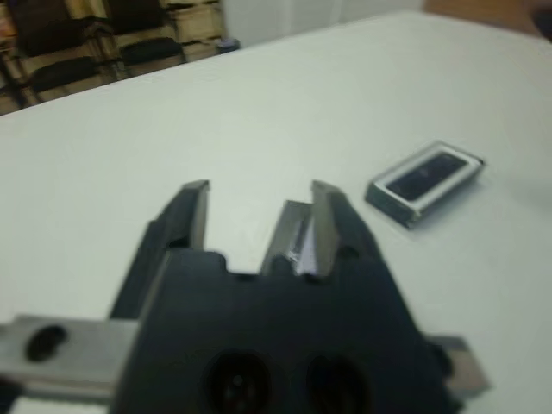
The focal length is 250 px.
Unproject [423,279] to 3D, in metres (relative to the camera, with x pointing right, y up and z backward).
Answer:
(0.118, -0.052, -0.184)

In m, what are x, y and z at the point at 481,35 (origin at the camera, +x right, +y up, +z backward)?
(0.607, 0.475, -0.675)

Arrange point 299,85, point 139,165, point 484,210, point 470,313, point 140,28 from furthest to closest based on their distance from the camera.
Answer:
point 140,28 > point 299,85 > point 139,165 > point 484,210 > point 470,313

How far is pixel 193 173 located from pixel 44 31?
7.630 feet

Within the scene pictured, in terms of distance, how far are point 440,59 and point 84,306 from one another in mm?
752

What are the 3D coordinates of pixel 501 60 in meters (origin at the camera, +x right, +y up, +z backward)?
(0.515, 0.316, -0.524)

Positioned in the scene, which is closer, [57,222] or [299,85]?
[57,222]

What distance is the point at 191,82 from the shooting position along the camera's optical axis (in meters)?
0.537

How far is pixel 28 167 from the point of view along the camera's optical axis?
0.362m

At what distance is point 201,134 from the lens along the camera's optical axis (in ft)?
1.255

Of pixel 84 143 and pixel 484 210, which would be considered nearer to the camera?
pixel 484 210

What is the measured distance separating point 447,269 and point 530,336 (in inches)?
2.30

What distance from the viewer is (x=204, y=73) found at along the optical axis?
0.568 metres

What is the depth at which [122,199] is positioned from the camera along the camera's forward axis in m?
0.293

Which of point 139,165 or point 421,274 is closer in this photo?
point 421,274

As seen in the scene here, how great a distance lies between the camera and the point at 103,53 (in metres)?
2.008

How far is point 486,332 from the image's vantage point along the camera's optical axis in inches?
6.05

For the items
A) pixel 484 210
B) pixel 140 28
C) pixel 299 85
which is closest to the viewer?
pixel 484 210

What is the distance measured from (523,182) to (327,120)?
0.781 ft

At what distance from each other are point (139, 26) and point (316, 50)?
6.898 ft

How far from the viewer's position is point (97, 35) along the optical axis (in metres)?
1.925

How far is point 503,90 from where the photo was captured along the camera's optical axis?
16.39 inches

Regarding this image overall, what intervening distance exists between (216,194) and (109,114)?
1.076 ft
